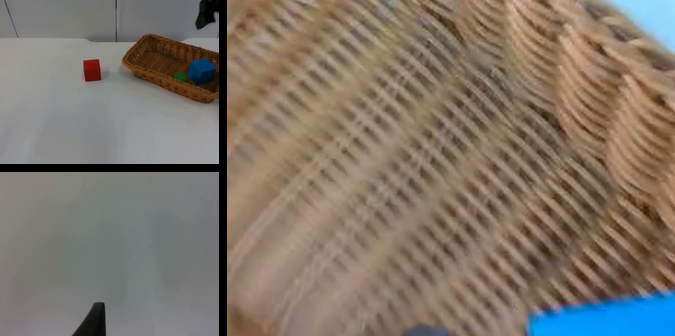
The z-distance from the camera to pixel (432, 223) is 31.6 cm.
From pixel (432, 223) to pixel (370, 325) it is 4.1 cm.
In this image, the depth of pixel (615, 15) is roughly 26.9 cm.
